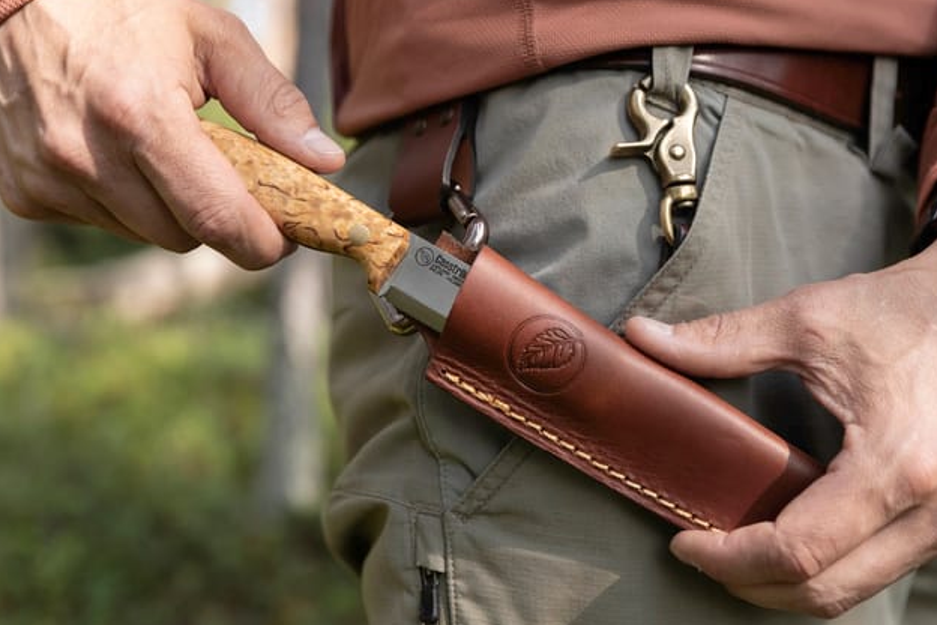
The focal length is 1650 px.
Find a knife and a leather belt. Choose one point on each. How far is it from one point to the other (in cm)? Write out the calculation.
Knife: pixel (541, 371), depth ≈ 51.4 cm
Leather belt: pixel (711, 63), depth ≈ 52.3 cm
Offset across the image ≈ 11.1 cm
Depth offset = 52.3 − 51.4 = 0.9 cm
Straight-line distance = √(offset across the image² + depth offset²) = √(11.1² + 0.9²) = 11.1 cm
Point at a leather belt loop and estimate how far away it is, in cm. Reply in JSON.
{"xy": [433, 161], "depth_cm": 53.3}
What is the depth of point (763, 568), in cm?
49.5
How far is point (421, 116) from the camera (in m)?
0.55
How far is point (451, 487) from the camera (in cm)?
51.9
